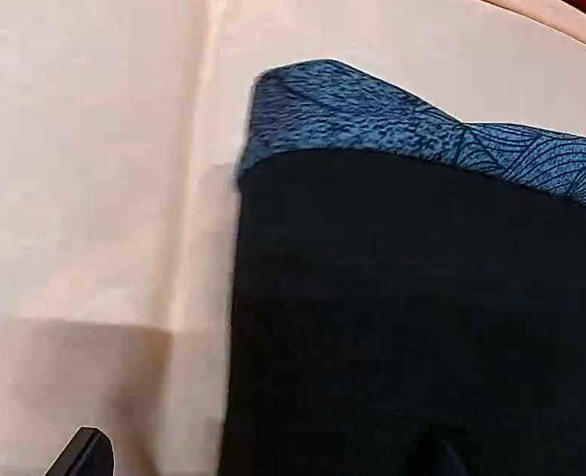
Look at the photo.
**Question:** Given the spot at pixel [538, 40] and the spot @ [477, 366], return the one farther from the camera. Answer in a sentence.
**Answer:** Of the spot at pixel [538, 40] and the spot @ [477, 366], the one with the larger depth is the spot at pixel [538, 40].

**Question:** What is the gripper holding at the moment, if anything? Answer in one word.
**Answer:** Unclear

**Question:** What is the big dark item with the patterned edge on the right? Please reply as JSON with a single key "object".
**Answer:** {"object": "black fabric item with a blue patterned band"}

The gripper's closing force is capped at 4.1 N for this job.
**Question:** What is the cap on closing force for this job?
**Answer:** 4.1 N

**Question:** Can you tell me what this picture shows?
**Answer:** A piece of black fabric with a blue patterned band along its top edge lies on a pale cream surface, with dark gripper tips at the bottom of the view.

